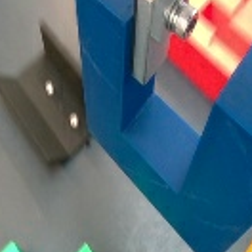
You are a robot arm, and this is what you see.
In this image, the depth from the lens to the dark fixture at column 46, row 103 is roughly 0.38 m.
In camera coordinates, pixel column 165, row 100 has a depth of 0.40 m.
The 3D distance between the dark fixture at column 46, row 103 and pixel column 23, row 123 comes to 0.05 m.
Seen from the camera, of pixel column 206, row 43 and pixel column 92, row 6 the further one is pixel column 206, row 43.
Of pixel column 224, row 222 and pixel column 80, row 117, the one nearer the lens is pixel column 224, row 222.
